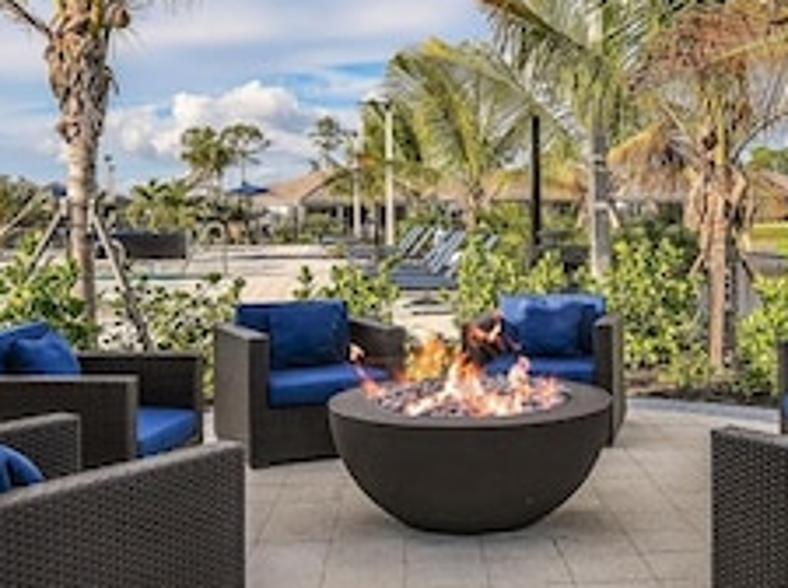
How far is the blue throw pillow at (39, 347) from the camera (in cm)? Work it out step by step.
Edge pixels: (6, 354), (78, 354)
True size ~ 32.1 cm
Apparent size = 78 - 6 = 72 px
Focal length ~ 1060 px
Depth = focal length * true size / apparent size = 1060 * 32.1 / 72 = 472.6 cm
